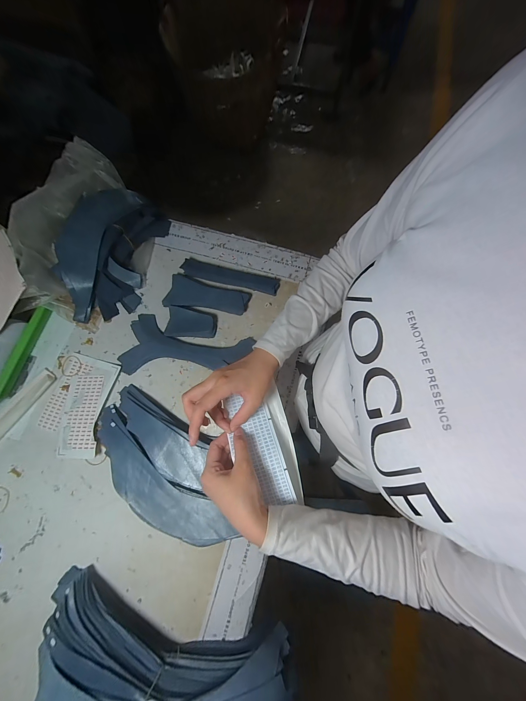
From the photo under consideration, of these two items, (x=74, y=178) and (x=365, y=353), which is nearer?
(x=365, y=353)

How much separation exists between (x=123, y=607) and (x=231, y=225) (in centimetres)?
168.5

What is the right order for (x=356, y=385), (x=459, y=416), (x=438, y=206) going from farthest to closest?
1. (x=356, y=385)
2. (x=438, y=206)
3. (x=459, y=416)

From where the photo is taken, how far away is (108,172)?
0.52 metres

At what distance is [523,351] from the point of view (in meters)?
0.14

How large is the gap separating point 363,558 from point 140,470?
0.34 metres

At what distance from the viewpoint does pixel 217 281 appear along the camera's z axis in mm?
544

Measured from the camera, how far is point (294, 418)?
47.6 cm

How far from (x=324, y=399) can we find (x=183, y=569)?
0.37 meters

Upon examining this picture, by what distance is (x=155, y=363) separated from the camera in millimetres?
504

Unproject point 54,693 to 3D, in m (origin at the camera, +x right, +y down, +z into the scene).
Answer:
(-0.244, 0.401, 0.302)

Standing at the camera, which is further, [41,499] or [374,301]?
[41,499]

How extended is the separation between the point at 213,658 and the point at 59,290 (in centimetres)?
62.3

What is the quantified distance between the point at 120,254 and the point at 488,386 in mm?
605

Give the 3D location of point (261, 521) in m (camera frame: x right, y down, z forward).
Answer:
(-0.002, 0.185, 0.279)

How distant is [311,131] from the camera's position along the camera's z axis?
1742 mm

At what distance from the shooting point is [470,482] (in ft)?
0.50

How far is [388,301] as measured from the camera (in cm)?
19.8

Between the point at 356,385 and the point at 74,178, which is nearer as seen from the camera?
the point at 356,385

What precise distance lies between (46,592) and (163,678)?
0.23m

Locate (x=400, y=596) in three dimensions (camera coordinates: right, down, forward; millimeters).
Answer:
(148, 264, 277)

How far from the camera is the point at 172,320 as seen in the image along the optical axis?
0.51 metres

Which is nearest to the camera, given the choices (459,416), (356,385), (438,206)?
(459,416)
